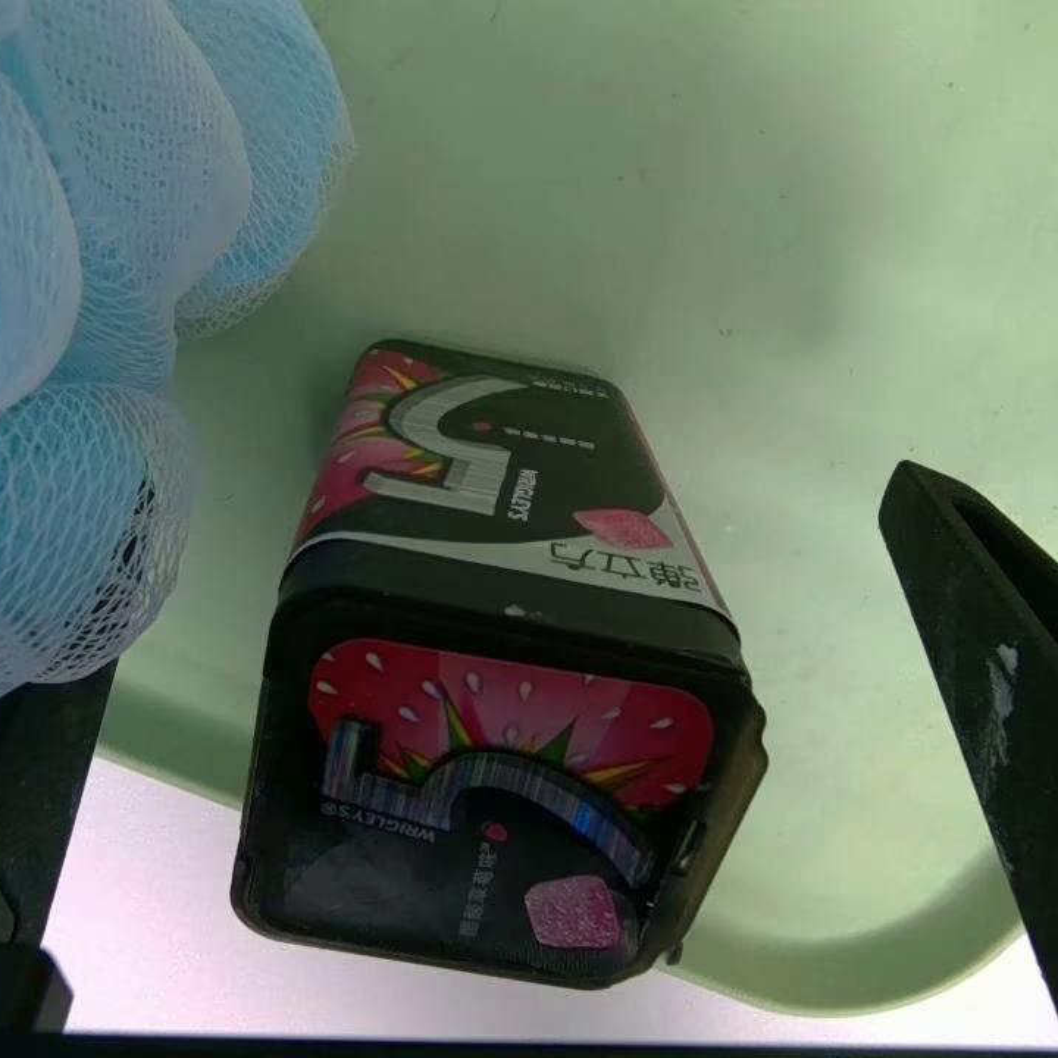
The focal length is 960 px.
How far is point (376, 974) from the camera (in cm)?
21.5
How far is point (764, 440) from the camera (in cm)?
15.4
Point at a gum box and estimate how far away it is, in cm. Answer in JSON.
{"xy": [497, 661], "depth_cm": 7.8}
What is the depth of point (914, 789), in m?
0.18
